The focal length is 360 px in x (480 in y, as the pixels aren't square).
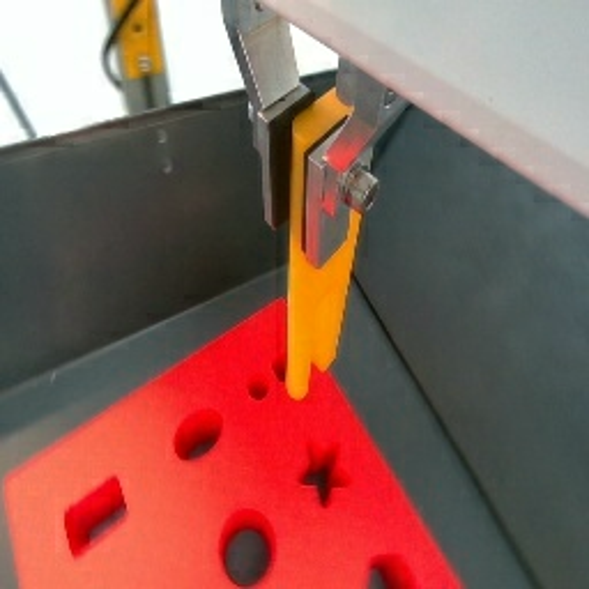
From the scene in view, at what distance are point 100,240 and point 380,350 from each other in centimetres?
27.8

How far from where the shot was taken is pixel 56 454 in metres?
0.247

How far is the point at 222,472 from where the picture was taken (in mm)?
254

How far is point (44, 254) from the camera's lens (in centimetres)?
28.3

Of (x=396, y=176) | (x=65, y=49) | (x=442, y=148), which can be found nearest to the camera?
(x=442, y=148)

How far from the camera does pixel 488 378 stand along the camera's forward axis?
31.9 cm

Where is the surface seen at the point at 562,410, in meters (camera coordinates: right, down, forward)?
(0.221, 0.070, 0.285)

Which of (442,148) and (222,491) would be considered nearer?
(222,491)

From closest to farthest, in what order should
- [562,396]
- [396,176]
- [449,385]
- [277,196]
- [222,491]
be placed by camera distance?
[277,196] < [222,491] < [562,396] < [449,385] < [396,176]

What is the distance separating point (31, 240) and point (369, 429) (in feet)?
1.008

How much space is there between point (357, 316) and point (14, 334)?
0.320 meters

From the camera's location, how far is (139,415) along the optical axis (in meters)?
0.266

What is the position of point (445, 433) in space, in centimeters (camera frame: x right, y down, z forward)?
(15.0, 9.9, 33.9)

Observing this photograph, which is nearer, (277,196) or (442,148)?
(277,196)

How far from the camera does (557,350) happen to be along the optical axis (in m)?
0.291

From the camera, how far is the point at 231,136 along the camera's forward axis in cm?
32.0

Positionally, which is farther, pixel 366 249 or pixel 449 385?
pixel 366 249

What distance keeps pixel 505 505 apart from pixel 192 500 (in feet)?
0.842

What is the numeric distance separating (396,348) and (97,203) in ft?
0.981

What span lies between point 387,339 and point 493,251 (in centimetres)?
11.9

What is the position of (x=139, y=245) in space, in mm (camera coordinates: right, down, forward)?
(-133, -33, 320)

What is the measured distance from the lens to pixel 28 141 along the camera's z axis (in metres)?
0.251

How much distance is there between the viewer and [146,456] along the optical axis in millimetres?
253
